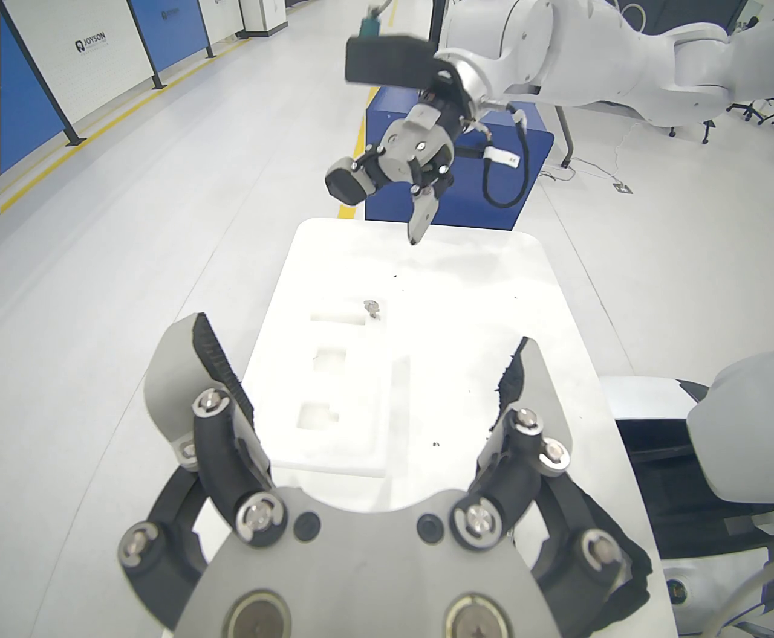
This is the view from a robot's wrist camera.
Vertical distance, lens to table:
43.1 cm
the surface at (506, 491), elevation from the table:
35.3 cm
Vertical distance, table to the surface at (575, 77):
36.9 cm
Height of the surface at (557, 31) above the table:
40.7 cm
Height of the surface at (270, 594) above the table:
36.2 cm
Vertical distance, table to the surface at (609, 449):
0.0 cm
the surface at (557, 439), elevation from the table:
34.9 cm
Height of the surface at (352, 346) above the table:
2.6 cm
